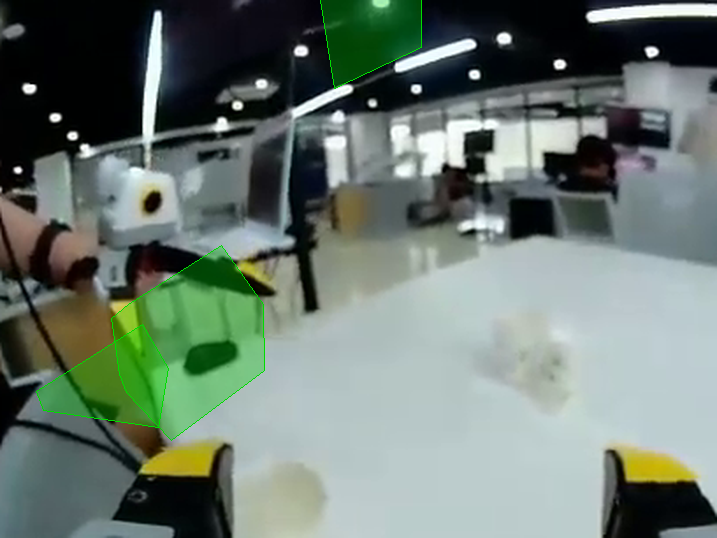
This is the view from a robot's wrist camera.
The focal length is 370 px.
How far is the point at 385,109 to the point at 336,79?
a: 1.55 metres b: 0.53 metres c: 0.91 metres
c
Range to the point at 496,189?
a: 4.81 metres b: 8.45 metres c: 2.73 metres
a
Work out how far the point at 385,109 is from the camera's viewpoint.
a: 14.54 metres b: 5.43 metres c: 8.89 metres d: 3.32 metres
b
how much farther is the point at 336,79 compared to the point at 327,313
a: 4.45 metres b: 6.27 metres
a
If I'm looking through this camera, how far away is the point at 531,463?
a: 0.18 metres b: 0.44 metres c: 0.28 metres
c
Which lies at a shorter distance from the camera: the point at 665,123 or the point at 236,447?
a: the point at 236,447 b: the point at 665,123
a
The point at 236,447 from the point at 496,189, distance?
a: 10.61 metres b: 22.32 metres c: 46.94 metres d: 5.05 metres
d
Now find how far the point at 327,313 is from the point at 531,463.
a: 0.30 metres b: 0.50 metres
b
